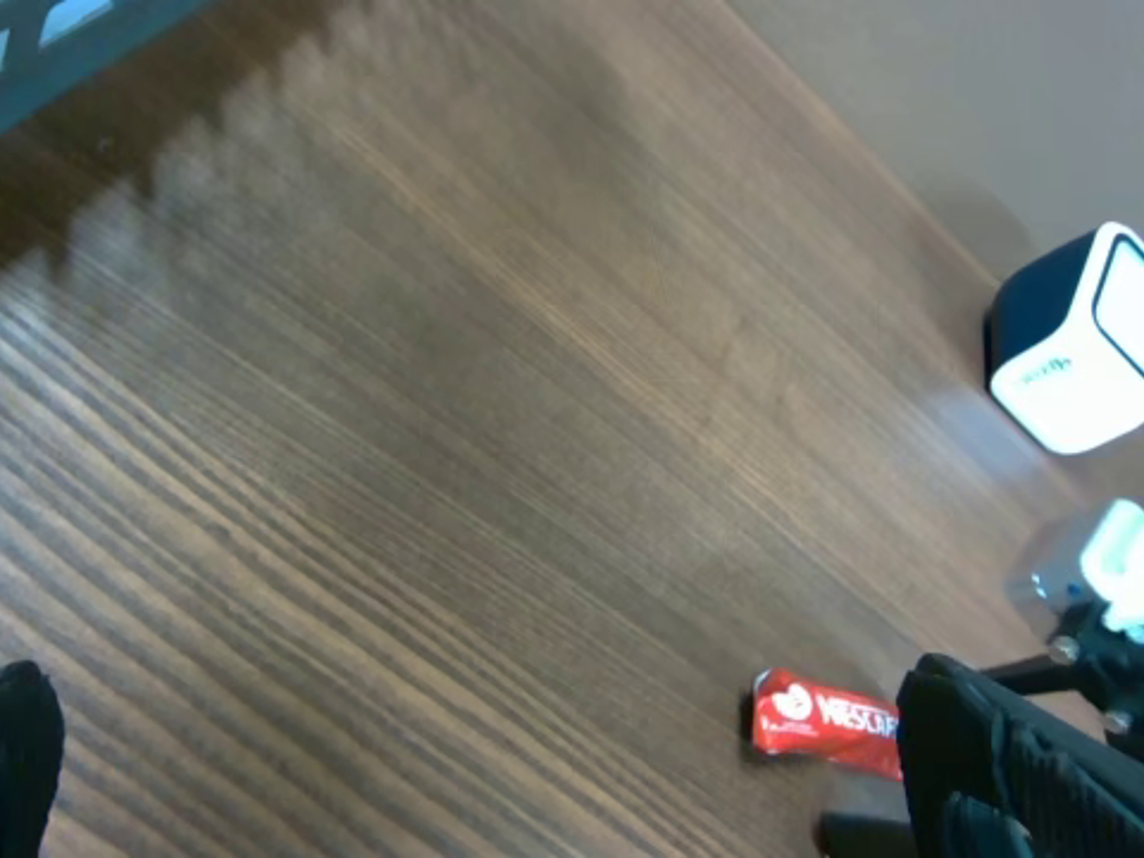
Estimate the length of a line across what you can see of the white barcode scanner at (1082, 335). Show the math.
Physical size ~ 12.3 cm
Edges: (1044, 258), (1130, 430)
Size in the image = sqrt((1130 - 1044)**2 + (430 - 258)**2) = 192 px
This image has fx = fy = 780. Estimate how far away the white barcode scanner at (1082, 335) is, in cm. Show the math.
Depth = focal length * physical size / size in the image = 780 * 12.3 / 192 = 50.0 cm
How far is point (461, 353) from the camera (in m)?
0.266
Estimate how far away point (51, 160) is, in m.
0.214
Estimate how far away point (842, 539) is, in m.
0.342
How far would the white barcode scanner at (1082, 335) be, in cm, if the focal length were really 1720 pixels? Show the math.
Depth = focal length * physical size / size in the image = 1720 * 12.3 / 192 = 110.2 cm
